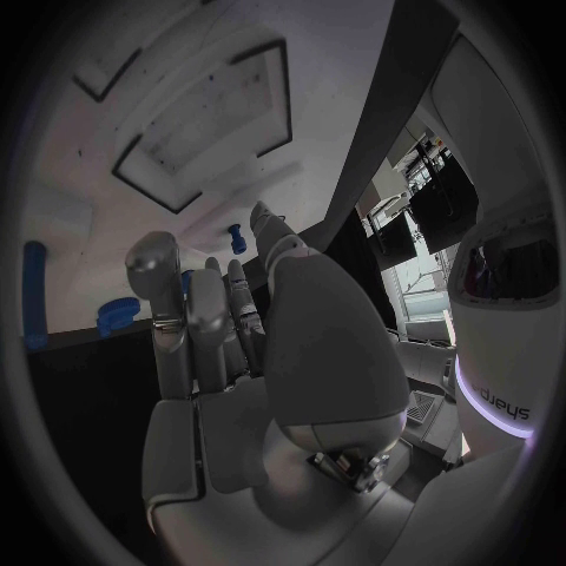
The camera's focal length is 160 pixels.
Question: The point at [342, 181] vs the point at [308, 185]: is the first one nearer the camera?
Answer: no

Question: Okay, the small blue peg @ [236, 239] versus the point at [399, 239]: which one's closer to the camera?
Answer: the small blue peg @ [236, 239]

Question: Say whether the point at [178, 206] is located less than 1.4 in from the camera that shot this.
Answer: no

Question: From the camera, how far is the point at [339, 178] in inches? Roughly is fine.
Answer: approximately 6 in

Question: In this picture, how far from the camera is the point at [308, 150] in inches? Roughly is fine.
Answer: approximately 4 in

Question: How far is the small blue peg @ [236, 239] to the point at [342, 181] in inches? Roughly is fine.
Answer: approximately 5 in

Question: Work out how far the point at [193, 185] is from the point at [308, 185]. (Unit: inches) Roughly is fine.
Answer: approximately 4 in

